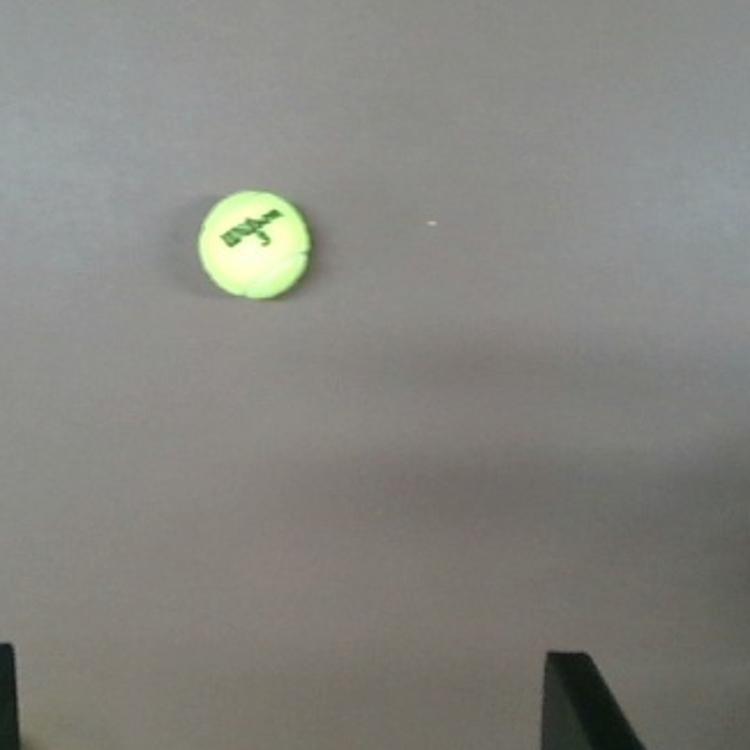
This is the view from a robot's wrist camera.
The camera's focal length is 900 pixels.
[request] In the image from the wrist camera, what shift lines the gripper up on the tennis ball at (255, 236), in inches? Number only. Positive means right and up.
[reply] [-1.6, 4.2]
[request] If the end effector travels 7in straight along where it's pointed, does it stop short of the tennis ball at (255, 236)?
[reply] Yes
